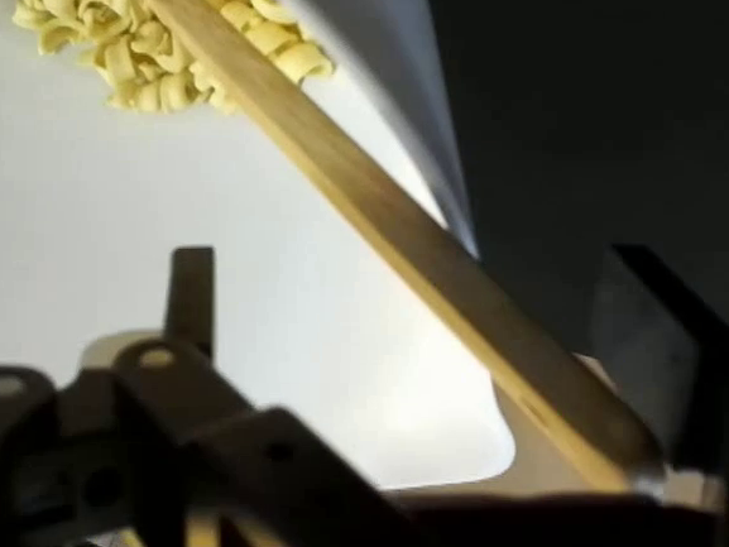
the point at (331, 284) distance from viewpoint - 32.2 cm
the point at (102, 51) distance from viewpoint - 34.8 cm
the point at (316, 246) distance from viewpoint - 33.0 cm
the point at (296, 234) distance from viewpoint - 33.6 cm
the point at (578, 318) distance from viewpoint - 45.4 cm
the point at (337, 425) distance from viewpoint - 30.1 cm
